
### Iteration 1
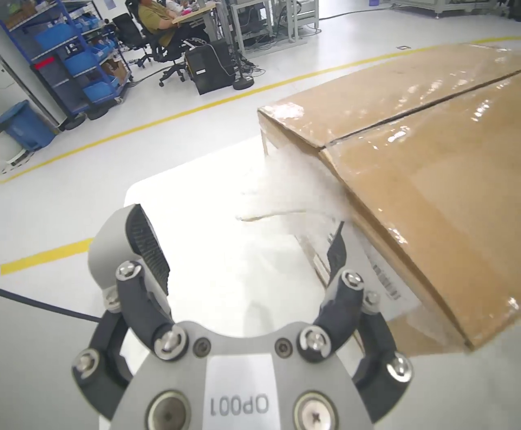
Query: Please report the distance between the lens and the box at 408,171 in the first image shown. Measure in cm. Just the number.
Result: 10.9
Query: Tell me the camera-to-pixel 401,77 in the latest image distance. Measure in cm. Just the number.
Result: 17.8

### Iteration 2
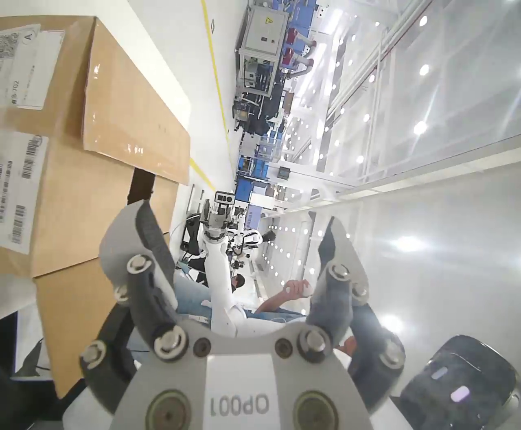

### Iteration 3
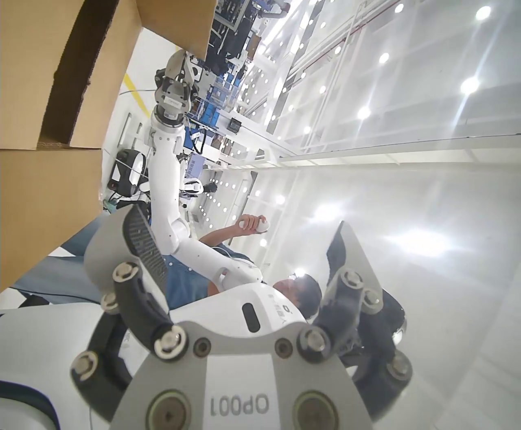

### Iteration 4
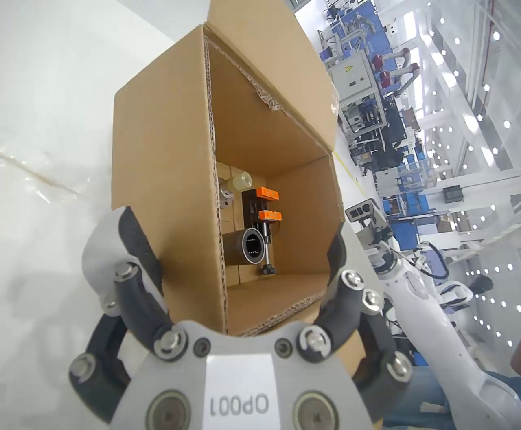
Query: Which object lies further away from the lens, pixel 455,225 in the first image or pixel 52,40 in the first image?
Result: pixel 52,40 in the first image
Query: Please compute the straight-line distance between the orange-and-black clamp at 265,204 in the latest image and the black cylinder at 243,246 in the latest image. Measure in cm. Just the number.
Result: 15.5
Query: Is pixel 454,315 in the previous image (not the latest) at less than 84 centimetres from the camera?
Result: no
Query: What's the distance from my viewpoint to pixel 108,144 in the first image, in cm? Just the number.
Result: 206.7
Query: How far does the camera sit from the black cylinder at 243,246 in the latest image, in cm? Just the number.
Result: 26.8
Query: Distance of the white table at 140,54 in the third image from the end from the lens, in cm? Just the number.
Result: 44.7
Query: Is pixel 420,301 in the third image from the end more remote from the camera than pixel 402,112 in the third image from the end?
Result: no
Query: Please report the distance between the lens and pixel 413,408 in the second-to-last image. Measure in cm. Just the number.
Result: 202.1
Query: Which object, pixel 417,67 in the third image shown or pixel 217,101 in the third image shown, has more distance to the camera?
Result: pixel 217,101 in the third image shown
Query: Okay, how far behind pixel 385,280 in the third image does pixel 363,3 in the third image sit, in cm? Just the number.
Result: 202.4
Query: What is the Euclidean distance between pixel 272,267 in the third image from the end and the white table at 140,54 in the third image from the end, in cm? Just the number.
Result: 827.3
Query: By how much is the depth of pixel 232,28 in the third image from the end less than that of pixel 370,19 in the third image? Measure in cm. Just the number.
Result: 157.9
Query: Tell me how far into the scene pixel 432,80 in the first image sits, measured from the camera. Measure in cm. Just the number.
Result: 16.2
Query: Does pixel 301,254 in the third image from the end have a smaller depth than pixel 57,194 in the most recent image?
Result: no
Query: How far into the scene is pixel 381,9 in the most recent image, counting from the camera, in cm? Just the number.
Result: 414.1
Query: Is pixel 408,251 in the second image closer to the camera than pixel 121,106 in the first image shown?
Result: no
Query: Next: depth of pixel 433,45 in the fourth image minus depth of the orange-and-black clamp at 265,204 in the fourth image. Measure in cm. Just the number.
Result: 394.2
